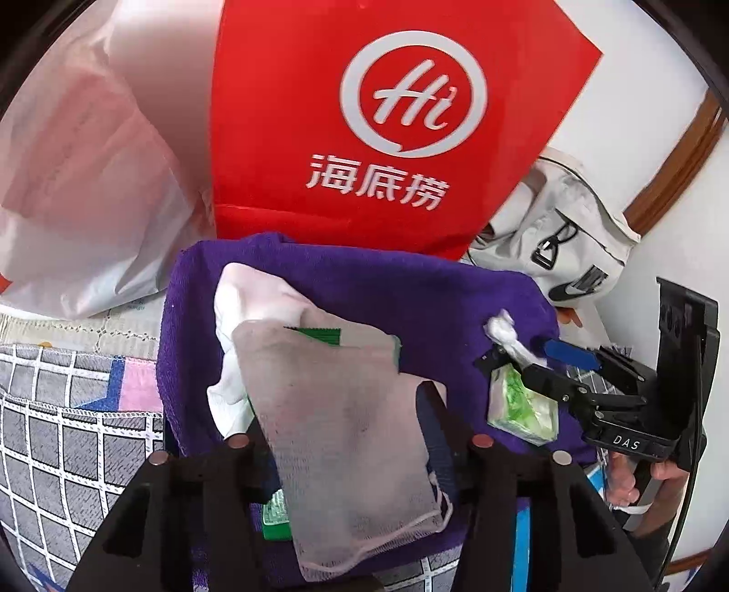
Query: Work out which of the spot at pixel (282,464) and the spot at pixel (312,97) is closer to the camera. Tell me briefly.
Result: Should be the spot at pixel (282,464).
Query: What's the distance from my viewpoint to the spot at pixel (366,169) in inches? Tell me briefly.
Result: Approximately 6.3 inches.
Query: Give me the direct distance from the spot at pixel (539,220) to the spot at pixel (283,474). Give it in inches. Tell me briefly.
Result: About 11.9 inches, straight-line.
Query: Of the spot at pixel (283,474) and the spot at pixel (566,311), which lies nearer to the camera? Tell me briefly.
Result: The spot at pixel (283,474).
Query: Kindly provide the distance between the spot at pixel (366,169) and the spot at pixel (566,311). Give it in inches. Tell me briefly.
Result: 14.8 inches
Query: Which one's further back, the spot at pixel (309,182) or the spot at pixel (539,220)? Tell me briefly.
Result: The more distant is the spot at pixel (539,220).
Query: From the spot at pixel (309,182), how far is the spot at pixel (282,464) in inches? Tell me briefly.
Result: Just about 6.2 inches.
